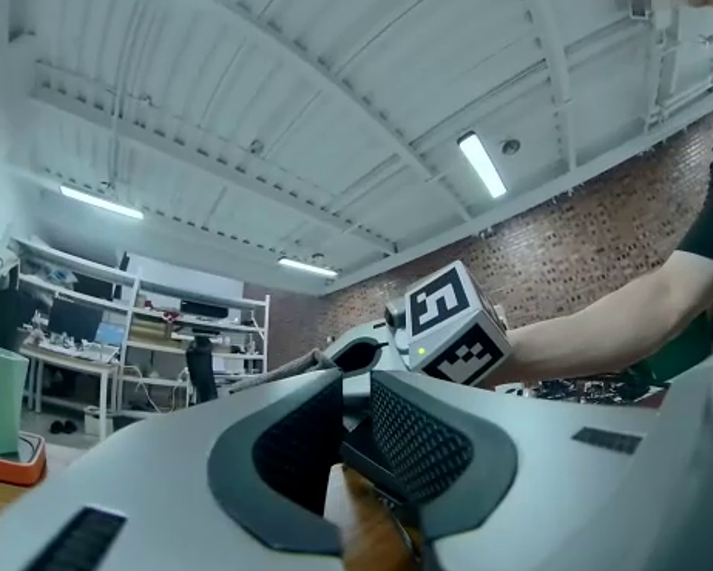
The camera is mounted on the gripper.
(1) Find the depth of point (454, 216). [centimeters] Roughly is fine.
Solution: 368 cm.
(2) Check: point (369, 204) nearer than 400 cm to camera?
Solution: Yes.
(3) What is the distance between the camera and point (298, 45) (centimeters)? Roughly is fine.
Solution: 120 cm.
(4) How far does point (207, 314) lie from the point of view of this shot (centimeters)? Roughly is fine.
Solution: 350 cm.
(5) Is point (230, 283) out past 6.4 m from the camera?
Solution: No.
